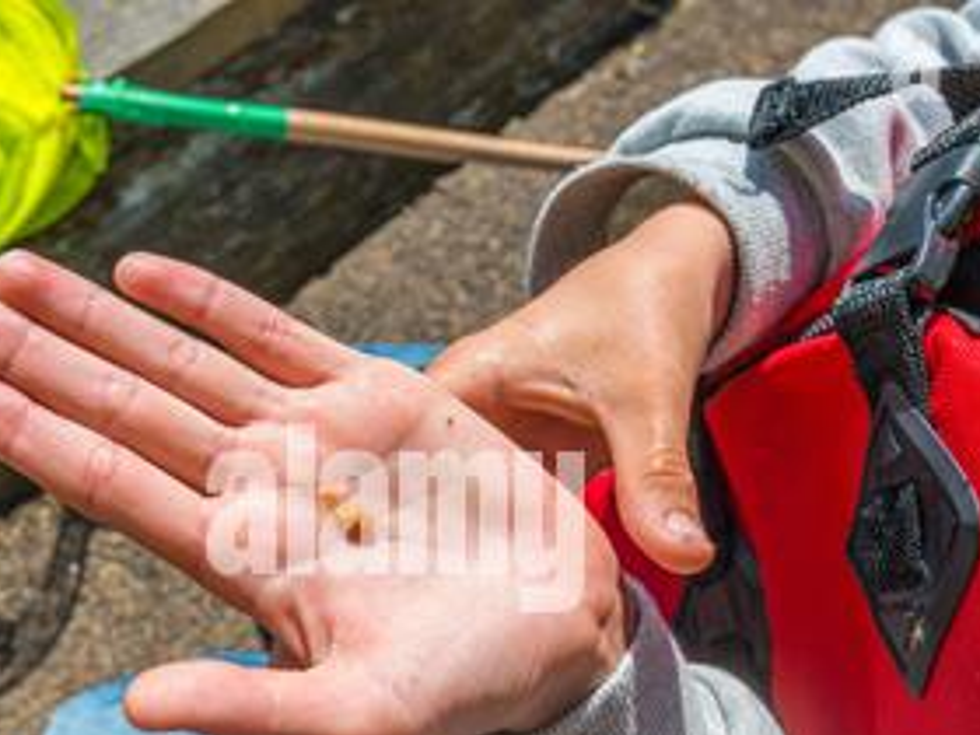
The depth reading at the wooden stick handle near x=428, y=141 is 75cm.
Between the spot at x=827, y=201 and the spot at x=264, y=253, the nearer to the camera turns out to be the spot at x=827, y=201.
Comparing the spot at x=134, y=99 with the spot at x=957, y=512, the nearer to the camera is the spot at x=957, y=512.
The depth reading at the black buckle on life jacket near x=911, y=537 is 50cm.
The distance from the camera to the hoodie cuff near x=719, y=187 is 56cm.
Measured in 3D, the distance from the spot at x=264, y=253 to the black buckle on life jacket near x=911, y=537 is 39cm.
